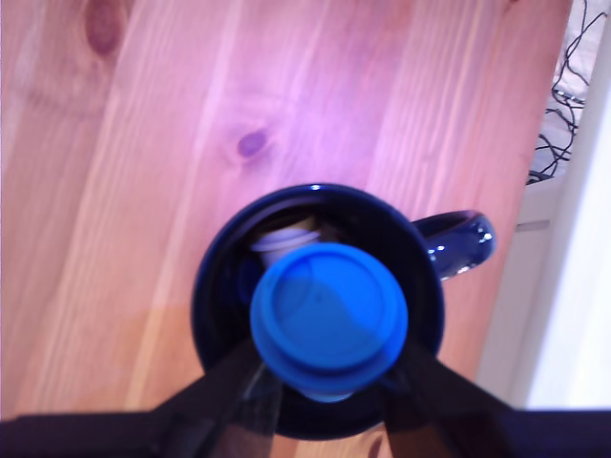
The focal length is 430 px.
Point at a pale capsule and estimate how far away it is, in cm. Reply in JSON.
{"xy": [286, 237], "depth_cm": 18.6}
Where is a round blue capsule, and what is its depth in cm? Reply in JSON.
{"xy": [329, 315], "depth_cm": 9.7}
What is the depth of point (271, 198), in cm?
13.6
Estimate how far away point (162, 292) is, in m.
0.226
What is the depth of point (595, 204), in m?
0.233
